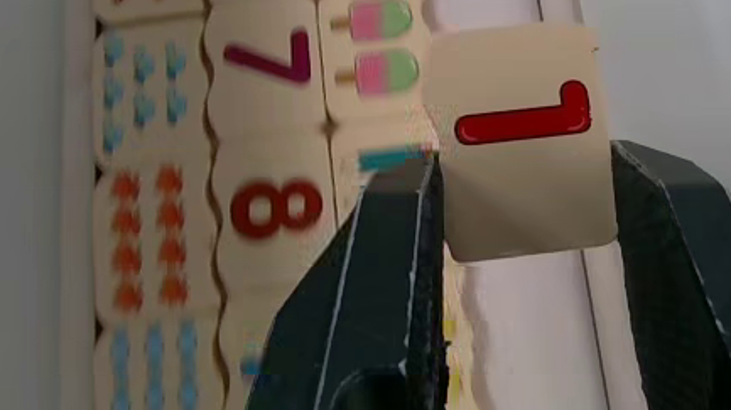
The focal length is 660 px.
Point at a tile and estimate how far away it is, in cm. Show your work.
Pixel: (514, 93)
Edge pixels: (505, 28), (532, 253)
Size in the image = sqrt((532 - 505)**2 + (253 - 28)**2) = 227 px
Actual size ~ 3.4 cm
Distance = focal length * actual size / size in the image = 660 * 3.4 / 227 = 9.9 cm
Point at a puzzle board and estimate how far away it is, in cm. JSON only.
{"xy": [259, 5], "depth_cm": 16.5}
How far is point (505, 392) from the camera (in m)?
0.148
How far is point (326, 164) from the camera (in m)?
0.156
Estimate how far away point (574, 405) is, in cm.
14.8
